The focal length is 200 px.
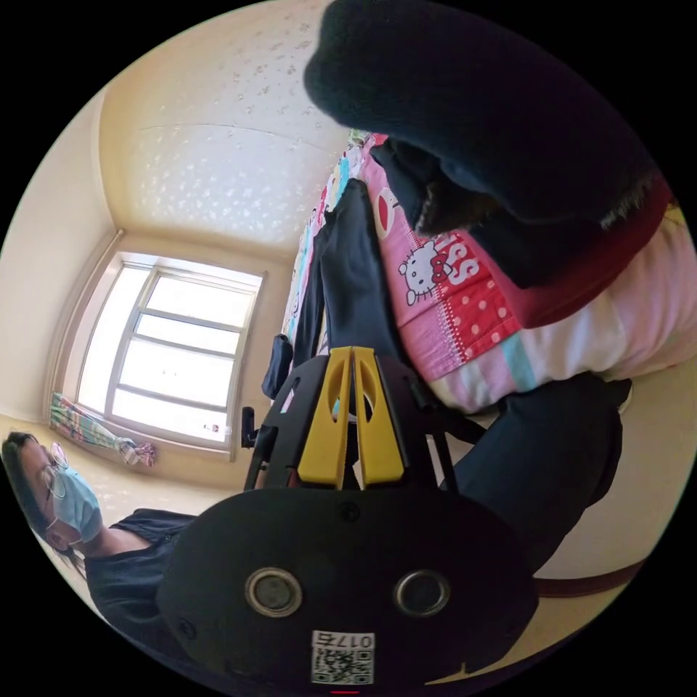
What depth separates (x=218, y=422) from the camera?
162.9cm

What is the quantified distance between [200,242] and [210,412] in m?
1.917

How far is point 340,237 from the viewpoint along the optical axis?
0.589 metres

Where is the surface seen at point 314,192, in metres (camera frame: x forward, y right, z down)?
(1.347, -0.280, -1.332)

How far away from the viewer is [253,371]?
5.807 ft

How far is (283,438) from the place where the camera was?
0.068 metres

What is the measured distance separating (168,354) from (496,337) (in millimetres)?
2449

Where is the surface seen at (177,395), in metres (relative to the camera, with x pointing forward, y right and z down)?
(1.547, -1.669, 0.390)

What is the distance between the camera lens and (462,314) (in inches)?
7.31

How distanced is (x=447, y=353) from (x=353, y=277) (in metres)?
0.310

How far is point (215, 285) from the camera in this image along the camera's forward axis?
6.389 ft

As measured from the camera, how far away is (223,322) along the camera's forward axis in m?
1.923

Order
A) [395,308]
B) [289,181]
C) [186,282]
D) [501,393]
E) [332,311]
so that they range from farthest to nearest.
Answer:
[186,282]
[289,181]
[332,311]
[395,308]
[501,393]

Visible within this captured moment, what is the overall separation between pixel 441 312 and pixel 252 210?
2081 mm

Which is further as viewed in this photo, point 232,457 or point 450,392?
point 232,457

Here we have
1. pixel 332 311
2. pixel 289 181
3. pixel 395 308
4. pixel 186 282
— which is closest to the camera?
pixel 395 308

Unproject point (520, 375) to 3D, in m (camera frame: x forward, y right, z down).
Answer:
(0.144, 0.155, 0.018)

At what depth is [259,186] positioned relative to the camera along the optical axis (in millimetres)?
1262

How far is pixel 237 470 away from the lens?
4.811ft

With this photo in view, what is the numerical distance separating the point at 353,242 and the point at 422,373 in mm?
408

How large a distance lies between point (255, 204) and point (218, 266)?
810 mm

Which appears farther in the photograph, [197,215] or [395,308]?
[197,215]

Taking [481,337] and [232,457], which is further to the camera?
[232,457]
